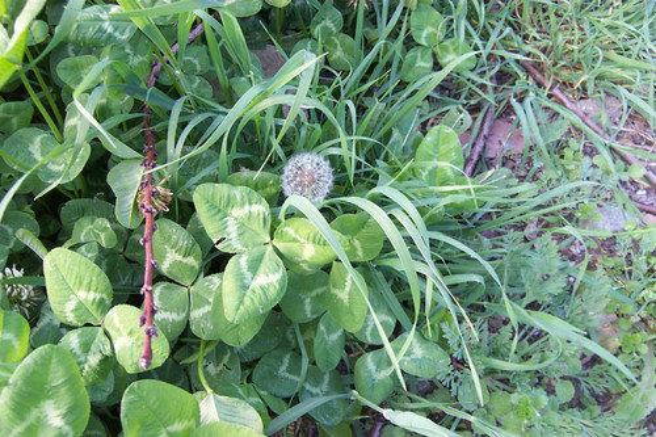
I want to know how far the reddish speckled stalk located at (150, 210) is from the camera.
47.5 cm

What's nearer the camera in this picture, the broad green leaf located at (76, 288) or the white dandelion puff located at (307, 177)?
The broad green leaf

Quick one: depth of the green stem located at (46, 92)?
51.6 cm

What's the straight distance from the green stem located at (46, 92) over to the broad green leaf located at (76, 288)?
14.7 cm

38 cm — is point (24, 213) closer than that to the camera? Write 1 for yes and 0 for no.
0

which of point (274, 290) and point (647, 79) does the camera see from farther away
Point (647, 79)

